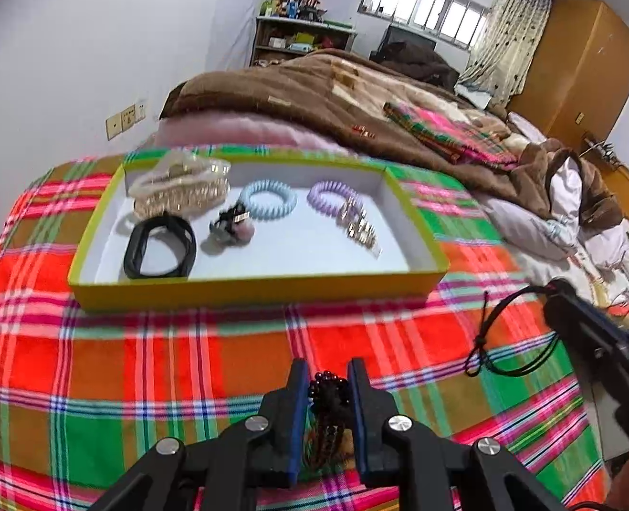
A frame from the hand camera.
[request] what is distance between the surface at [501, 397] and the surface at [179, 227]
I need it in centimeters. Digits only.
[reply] 28.8
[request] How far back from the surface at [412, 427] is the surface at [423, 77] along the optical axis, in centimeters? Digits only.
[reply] 177.6
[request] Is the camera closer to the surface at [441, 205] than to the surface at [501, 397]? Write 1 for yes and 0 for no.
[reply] 0
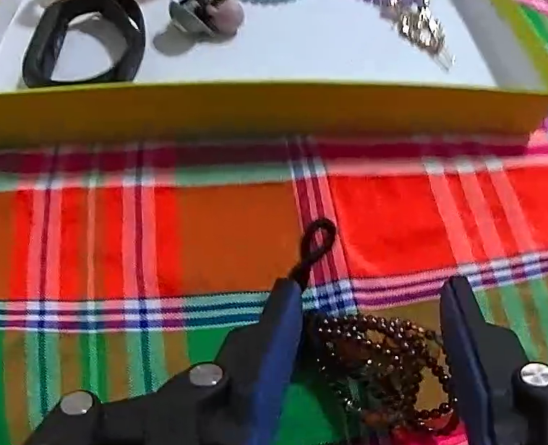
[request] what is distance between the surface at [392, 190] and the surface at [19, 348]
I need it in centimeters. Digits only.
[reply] 15.2
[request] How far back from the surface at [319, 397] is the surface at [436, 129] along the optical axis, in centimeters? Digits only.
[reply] 5.0
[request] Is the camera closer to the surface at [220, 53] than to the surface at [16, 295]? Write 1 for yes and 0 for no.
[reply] 0
